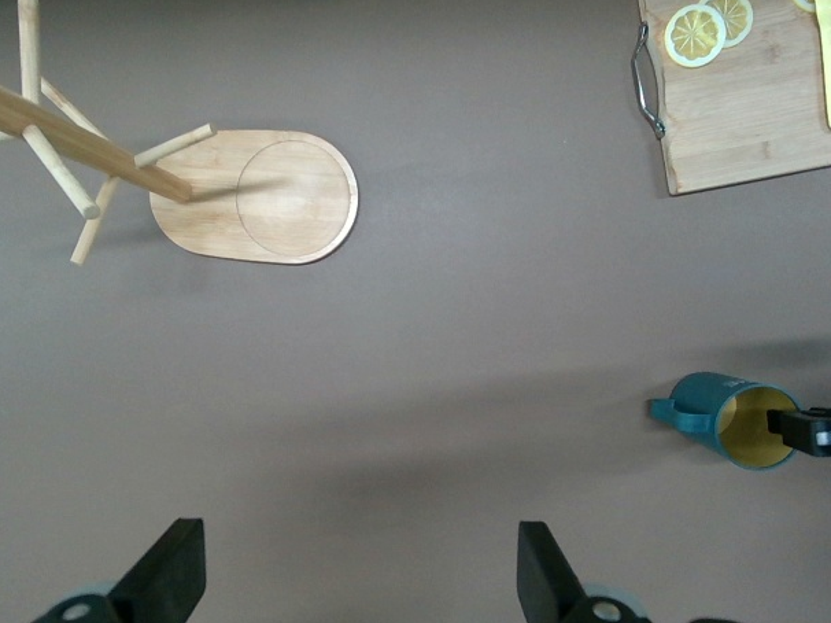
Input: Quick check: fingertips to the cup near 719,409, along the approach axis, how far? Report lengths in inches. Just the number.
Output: 12.3
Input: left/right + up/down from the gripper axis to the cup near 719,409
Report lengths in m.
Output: 0.302 to the right, then 0.038 down
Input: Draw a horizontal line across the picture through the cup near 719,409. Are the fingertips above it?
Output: no
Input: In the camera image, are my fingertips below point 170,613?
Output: no
